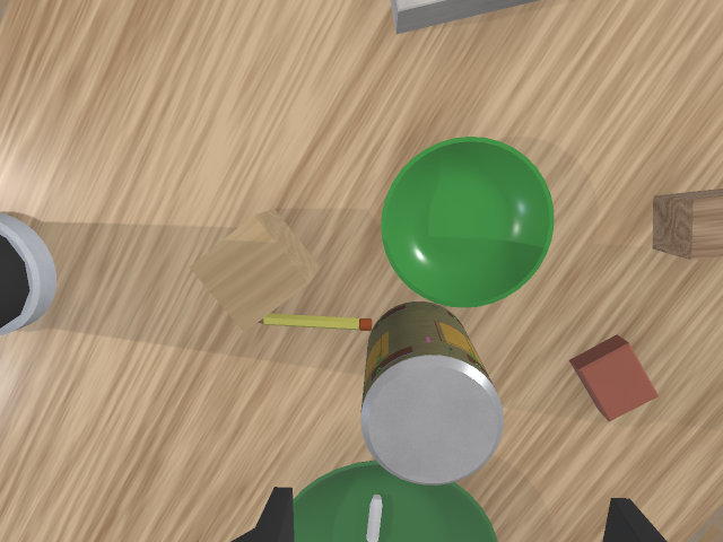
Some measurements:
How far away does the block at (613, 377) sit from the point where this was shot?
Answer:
I'd say 12.7 inches.
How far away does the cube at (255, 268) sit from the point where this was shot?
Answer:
I'd say 11.2 inches.
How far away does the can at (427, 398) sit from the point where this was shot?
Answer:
I'd say 9.3 inches.
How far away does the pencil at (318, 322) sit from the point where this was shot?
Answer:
I'd say 13.2 inches.
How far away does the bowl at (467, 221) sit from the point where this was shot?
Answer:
I'd say 12.6 inches.
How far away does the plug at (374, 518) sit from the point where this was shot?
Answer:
I'd say 14.2 inches.
